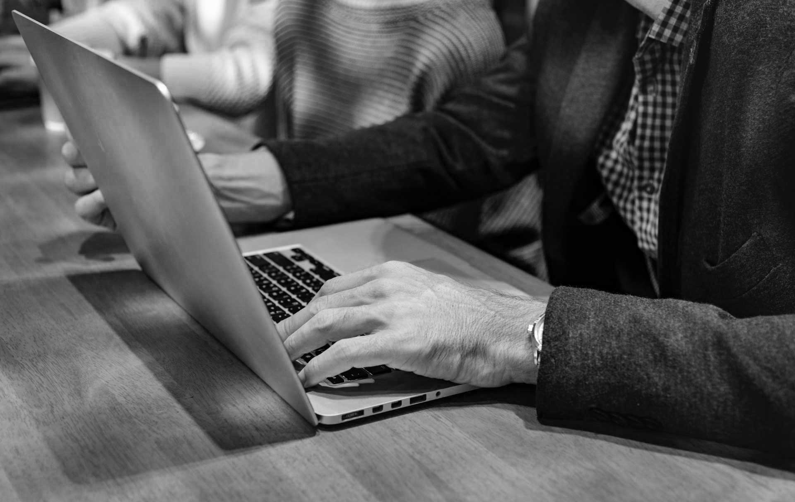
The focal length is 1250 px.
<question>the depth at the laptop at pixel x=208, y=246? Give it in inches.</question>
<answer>~29.4 in.</answer>
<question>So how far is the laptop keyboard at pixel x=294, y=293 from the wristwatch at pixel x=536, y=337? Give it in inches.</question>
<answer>~8.1 in.</answer>
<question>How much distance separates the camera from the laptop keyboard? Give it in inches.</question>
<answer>~36.4 in.</answer>
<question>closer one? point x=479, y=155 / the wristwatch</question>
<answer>The wristwatch.</answer>
